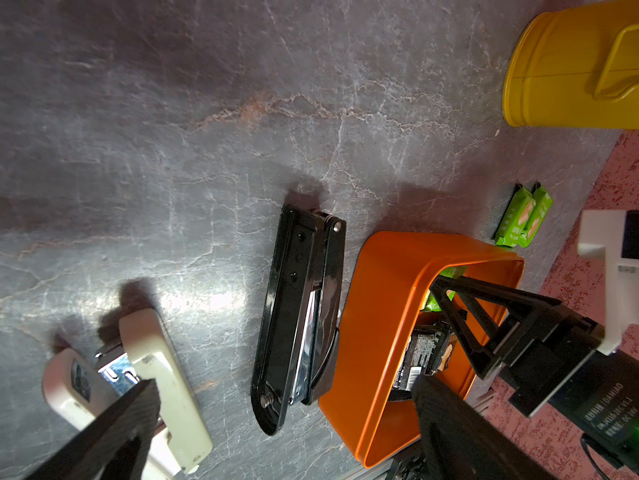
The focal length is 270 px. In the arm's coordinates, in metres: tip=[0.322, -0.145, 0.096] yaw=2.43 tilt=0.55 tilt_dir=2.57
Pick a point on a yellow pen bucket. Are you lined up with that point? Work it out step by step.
Yellow pen bucket: at (586, 66)
Going straight down, the gripper lands at: (213, 279)
Error right in the image ≈ 0.285 m
Error up in the image ≈ 0.115 m
Image right, in the arm's axes = (cos(yaw), sin(yaw)) = (cos(2.43), sin(2.43)) = (-0.757, 0.653)
Image up, in the arm's axes = (-sin(yaw), cos(yaw)) = (-0.653, -0.757)
Move = error right × image right + error up × image up = 0.285 × (-0.757, 0.653) + 0.115 × (-0.653, -0.757) = (-0.291, 0.099) m
Target = tip + move = (0.322, -0.145) + (-0.291, 0.099) = (0.031, -0.046) m
Length of the move = √((-0.291)² + 0.099²) = 0.307 m
Lined up (within 0.02 m)? 0.307 ≥ 0.02, so no
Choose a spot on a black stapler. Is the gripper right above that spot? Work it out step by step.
Black stapler: at (301, 316)
Going straight down, the gripper lands at: (213, 279)
Error right in the image ≈ 0.045 m
Error up in the image ≈ -0.026 m
Image right, in the arm's axes = (cos(yaw), sin(yaw)) = (cos(2.43), sin(2.43)) = (-0.757, 0.653)
Image up, in the arm's axes = (-sin(yaw), cos(yaw)) = (-0.653, -0.757)
Move = error right × image right + error up × image up = 0.045 × (-0.757, 0.653) + (-0.026) × (-0.653, -0.757) = (-0.017, 0.049) m
Target = tip + move = (0.322, -0.145) + (-0.017, 0.049) = (0.305, -0.096) m
Length of the move = √((-0.017)² + 0.049²) = 0.052 m
Lined up (within 0.02 m)? 0.052 ≥ 0.02, so no
